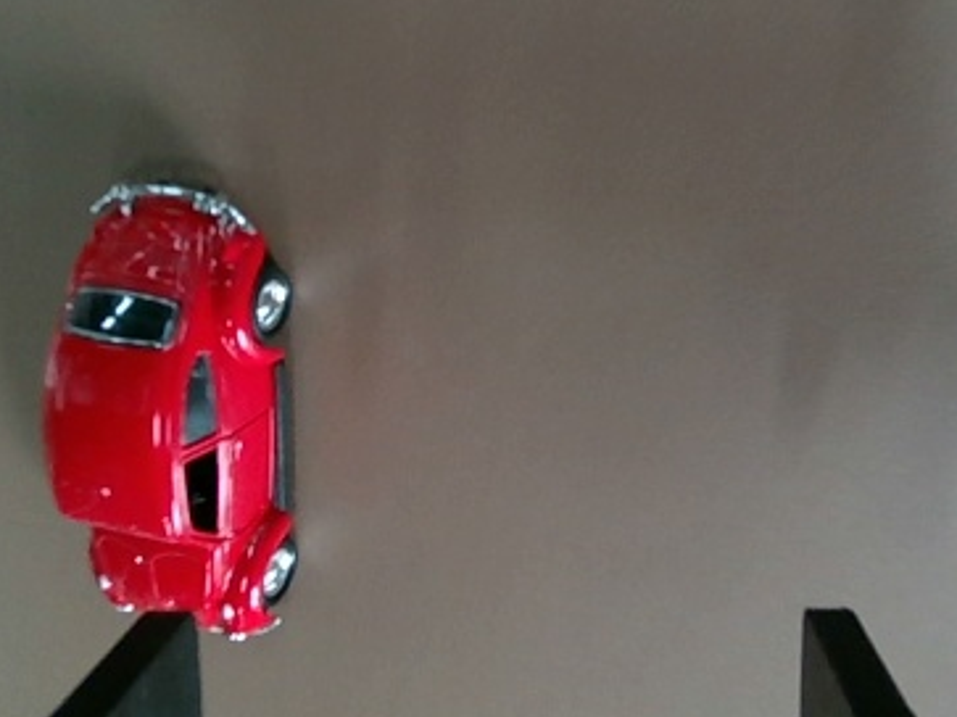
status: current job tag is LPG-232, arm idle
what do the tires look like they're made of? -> they look like black rubber or plastic.
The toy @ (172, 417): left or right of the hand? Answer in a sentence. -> I'm going with left.
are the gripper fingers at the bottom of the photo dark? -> yes, both gripper fingers are black or very dark.
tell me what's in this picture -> a shiny red toy car with a rounded, vintage look sits on the left of a plain brownish-grey surface, with two dark gripper fingertips at the bottom.
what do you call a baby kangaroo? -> a joey
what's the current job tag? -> the current job tag is LPG-232.
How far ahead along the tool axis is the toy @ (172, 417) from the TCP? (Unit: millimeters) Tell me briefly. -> 53mm forward.
